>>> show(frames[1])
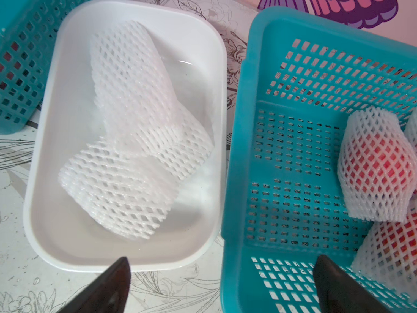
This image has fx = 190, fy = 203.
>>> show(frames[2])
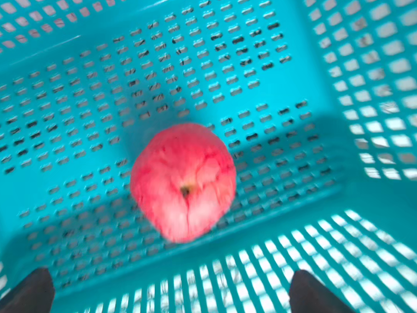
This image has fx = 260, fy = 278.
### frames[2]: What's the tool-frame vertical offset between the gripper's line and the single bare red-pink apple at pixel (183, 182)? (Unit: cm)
Up: 0.2 centimetres.

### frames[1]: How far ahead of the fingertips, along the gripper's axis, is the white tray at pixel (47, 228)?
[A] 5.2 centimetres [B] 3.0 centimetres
[A]

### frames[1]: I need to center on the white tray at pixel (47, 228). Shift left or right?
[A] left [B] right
[A]

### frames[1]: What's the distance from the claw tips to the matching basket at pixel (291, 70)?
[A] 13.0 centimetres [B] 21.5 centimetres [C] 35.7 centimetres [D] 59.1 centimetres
[B]

